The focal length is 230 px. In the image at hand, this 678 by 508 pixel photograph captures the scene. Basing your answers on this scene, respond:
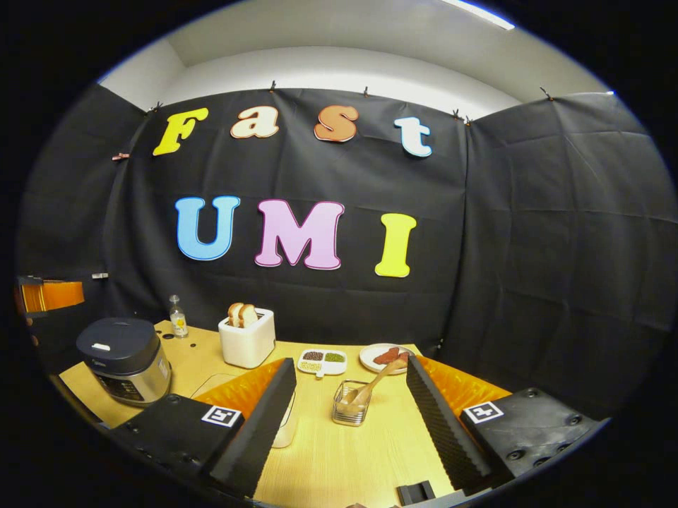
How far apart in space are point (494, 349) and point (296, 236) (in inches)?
39.89

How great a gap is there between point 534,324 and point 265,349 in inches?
39.69

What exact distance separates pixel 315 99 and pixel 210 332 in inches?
53.10

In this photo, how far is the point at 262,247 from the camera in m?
0.890

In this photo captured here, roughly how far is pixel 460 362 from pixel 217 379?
1025 mm

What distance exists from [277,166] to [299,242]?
0.389 metres

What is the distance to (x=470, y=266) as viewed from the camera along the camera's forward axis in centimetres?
96.2

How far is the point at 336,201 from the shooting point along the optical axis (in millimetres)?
935

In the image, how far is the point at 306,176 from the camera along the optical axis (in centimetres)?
91.1

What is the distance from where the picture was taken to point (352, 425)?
1.184 ft

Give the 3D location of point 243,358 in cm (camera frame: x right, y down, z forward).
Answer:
(-29.6, 35.9, 58.0)

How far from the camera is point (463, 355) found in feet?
2.828

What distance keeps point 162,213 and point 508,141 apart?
1.766m

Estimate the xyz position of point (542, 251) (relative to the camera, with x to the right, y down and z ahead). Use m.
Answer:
(0.805, -0.018, 0.632)

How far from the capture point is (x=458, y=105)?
1.136 meters

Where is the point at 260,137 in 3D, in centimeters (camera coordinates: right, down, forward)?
(-36.5, -60.3, 87.0)

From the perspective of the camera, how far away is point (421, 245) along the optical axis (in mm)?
997

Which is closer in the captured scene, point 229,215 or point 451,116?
point 229,215

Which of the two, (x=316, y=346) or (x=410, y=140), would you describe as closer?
(x=316, y=346)

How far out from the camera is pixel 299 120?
88.9cm
